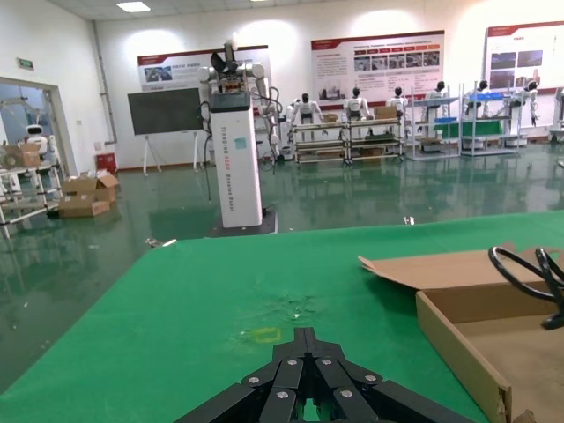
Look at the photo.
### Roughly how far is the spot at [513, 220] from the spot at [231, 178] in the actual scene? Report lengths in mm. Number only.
2222

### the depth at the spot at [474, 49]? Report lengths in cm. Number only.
615.1

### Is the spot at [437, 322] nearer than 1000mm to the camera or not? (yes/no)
Yes.

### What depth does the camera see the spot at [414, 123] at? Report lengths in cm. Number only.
596.4

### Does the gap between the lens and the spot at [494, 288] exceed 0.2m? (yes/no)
Yes.

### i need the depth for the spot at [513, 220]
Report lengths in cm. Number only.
87.7

